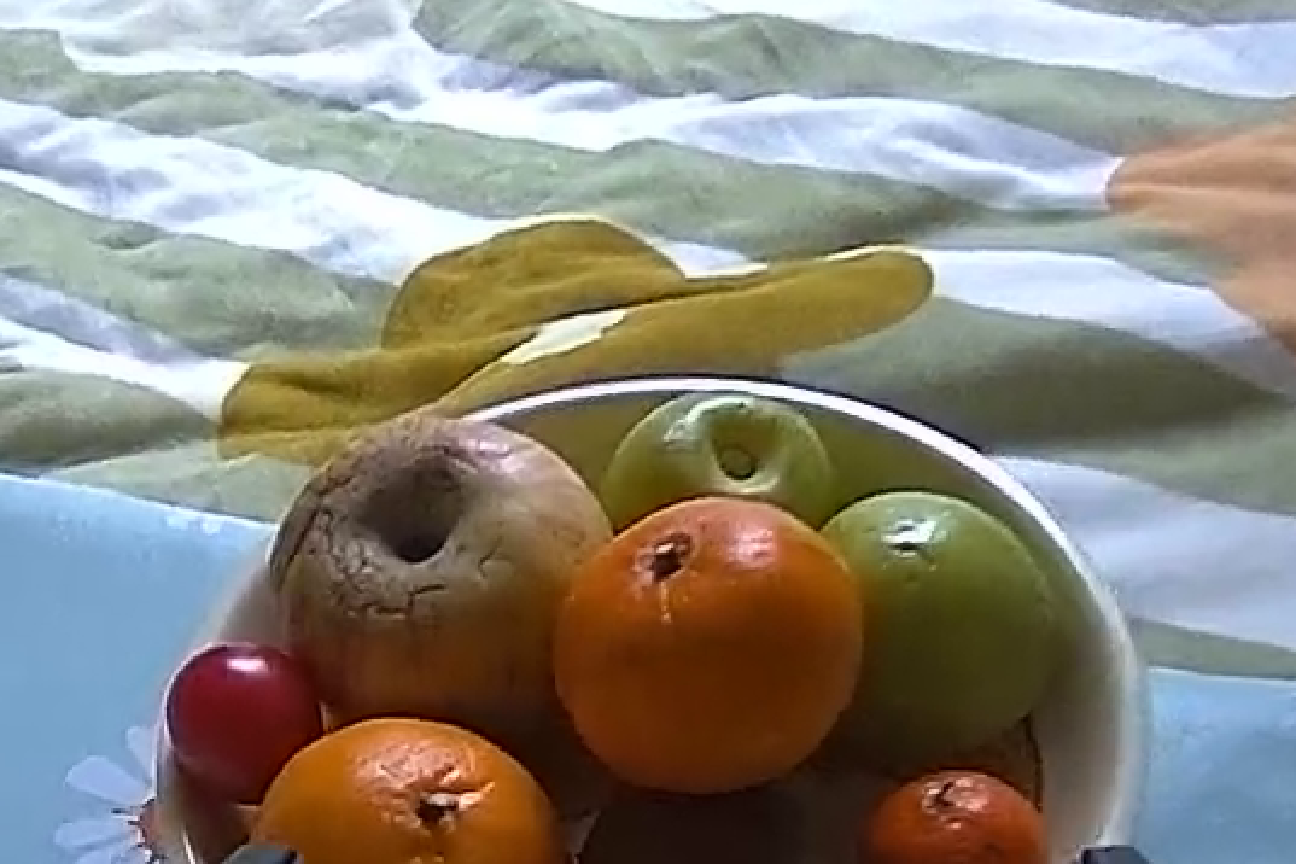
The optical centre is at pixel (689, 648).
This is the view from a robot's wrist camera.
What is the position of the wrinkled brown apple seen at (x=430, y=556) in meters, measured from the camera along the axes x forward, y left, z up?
(0.355, 0.048, -0.019)
